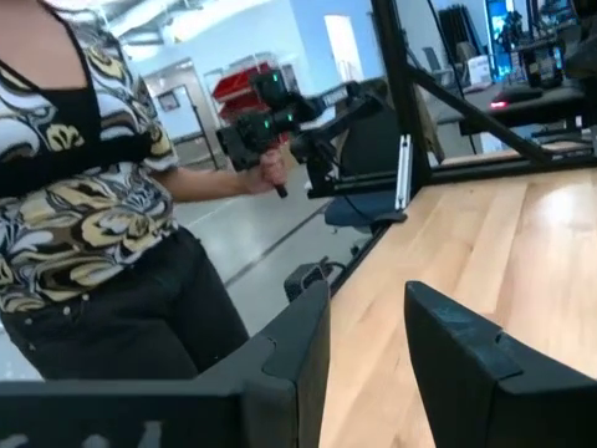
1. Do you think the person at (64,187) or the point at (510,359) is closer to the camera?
The point at (510,359) is nearer.
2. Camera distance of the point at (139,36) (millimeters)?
About 5363 mm from the camera.
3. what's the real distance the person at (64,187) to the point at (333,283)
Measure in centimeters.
Around 39.8 cm.
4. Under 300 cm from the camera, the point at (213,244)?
No
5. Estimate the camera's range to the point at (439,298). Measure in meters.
Roughly 0.090 m from the viewpoint.
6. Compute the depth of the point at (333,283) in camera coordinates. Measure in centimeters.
Roughly 51.8 cm.
